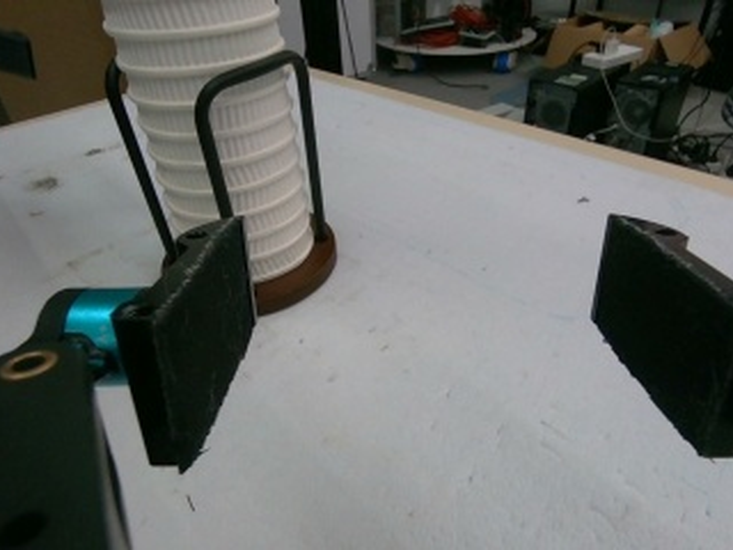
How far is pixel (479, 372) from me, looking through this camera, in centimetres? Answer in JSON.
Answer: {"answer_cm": 23.9}
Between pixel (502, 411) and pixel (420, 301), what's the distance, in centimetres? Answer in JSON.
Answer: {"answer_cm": 8.3}
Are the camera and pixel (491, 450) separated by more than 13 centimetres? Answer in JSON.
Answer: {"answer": true}
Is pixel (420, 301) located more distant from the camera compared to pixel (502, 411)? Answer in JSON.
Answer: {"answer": true}
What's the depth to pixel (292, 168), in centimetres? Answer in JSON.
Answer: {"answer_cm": 26.6}
